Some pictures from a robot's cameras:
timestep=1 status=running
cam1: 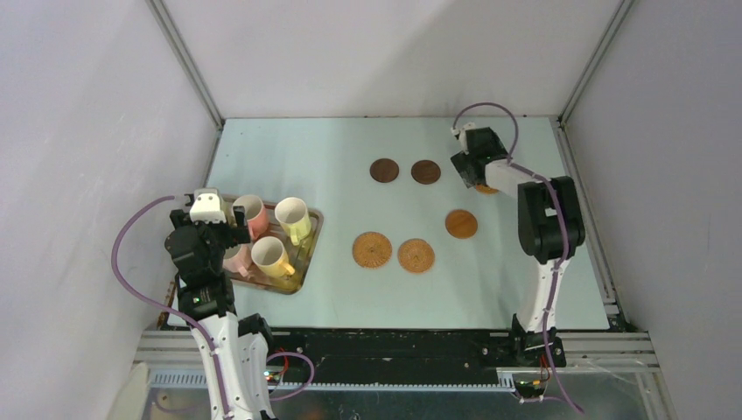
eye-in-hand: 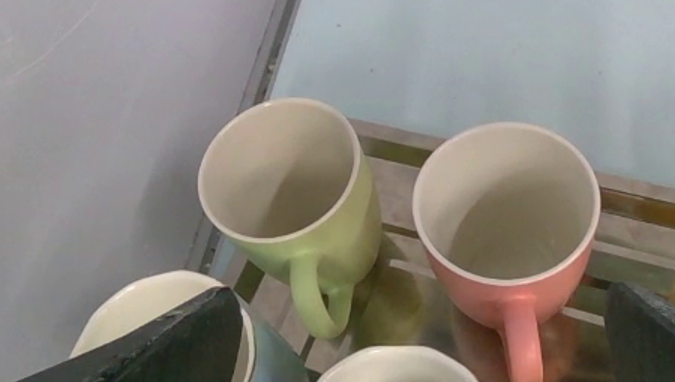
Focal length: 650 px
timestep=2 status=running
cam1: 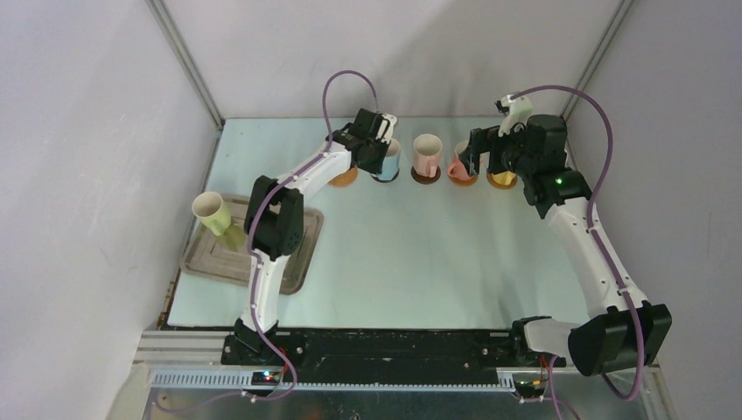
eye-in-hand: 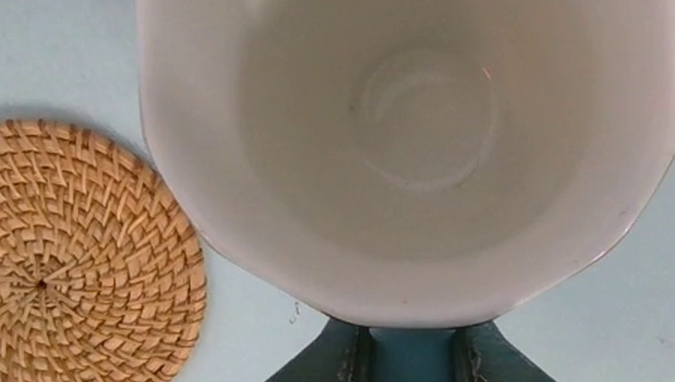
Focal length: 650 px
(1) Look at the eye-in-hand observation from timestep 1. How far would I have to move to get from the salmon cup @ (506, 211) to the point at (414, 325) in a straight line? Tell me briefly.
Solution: Around 8.4 centimetres, point to point.
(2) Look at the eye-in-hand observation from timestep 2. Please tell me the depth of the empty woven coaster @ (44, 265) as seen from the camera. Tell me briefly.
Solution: The empty woven coaster @ (44, 265) sits about 23.5 centimetres away.
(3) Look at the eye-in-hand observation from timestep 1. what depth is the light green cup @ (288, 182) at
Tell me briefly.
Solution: Looks like 37.7 centimetres.
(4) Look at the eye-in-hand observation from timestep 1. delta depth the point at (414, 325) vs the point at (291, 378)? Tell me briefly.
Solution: It's 6.9 centimetres deeper.
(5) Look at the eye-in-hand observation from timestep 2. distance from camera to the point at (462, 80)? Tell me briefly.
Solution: 12.9 centimetres from the camera.
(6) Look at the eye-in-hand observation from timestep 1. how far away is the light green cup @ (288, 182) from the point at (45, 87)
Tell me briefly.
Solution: I get 13.5 centimetres.
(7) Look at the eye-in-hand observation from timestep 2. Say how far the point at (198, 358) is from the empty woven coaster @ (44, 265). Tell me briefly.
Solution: Roughly 6.1 centimetres.
